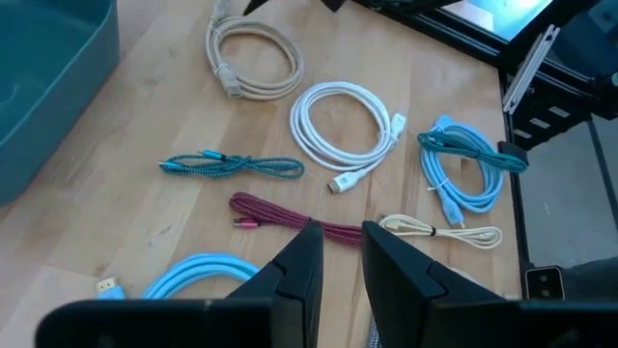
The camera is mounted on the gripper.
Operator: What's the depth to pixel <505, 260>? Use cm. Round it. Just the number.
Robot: 41
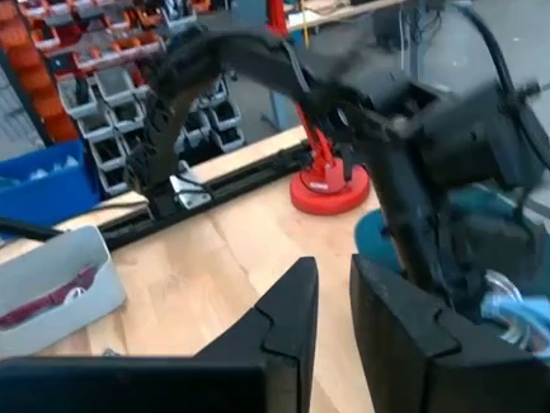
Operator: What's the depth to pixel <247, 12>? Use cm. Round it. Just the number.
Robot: 218
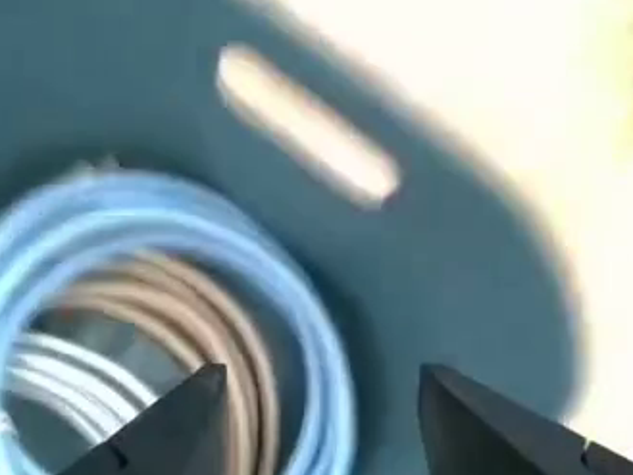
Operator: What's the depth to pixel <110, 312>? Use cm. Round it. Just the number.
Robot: 21
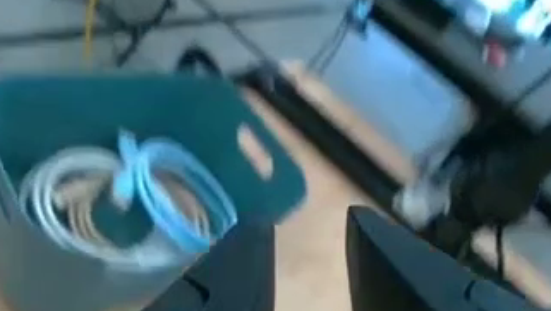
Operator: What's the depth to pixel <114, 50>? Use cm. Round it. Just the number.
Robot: 232
